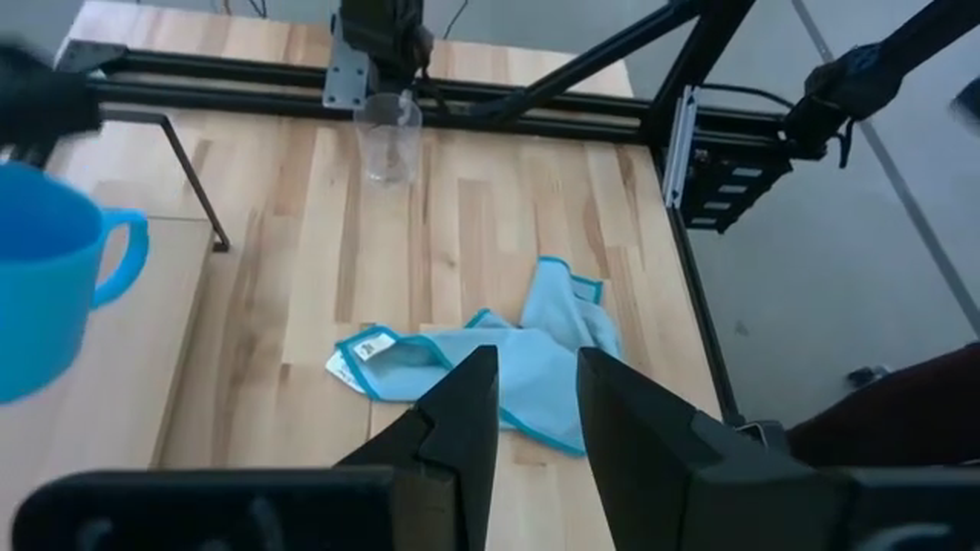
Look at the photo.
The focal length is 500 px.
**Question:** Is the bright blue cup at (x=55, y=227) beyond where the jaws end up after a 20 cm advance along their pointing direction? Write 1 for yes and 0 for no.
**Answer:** 0

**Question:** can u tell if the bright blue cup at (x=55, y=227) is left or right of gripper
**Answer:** left

